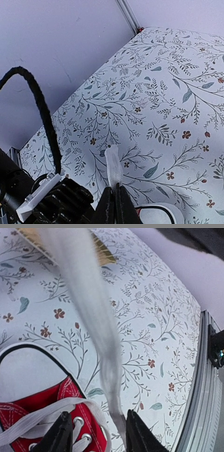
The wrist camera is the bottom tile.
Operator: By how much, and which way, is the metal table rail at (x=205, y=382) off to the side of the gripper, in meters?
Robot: 0.274 meters to the right
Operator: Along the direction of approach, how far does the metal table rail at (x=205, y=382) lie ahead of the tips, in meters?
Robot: 0.194 meters
